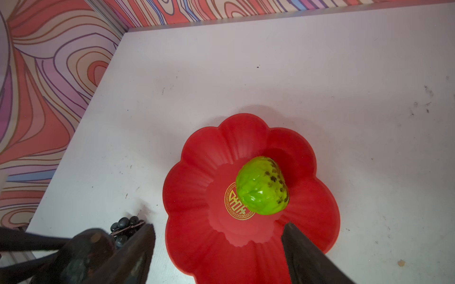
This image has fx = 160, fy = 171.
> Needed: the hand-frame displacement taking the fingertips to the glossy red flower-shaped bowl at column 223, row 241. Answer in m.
Right 0.010 m / down 0.170 m / forward 0.103 m
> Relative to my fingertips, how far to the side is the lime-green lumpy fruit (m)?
Right 0.058 m
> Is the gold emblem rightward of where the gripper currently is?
Yes
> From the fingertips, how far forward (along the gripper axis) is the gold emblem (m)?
0.134 m
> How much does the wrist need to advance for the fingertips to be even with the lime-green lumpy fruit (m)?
0.089 m
